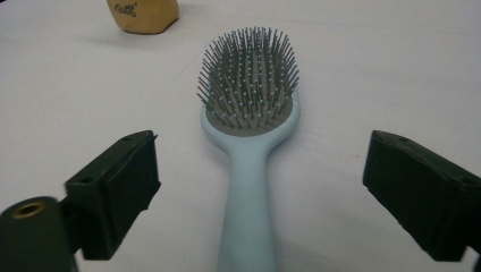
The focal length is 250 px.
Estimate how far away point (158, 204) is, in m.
0.154
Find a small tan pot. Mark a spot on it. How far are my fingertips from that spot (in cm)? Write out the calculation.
Where the fingertips would meet: at (259, 150), depth ≈ 11.2 cm
Small tan pot: at (142, 16), depth ≈ 29.2 cm
Forward = object depth - fingertip depth = 29.2 - 11.2 = 18.0 cm
Right of the fingertips ≈ -12.5 cm
Down from the fingertips ≈ -14.9 cm
Total distance = √(forward² + right² + down²) = √(18.0² + (-12.5)² + (-14.9)²) = 26.5 cm
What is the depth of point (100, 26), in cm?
35.1
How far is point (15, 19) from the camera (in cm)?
40.9
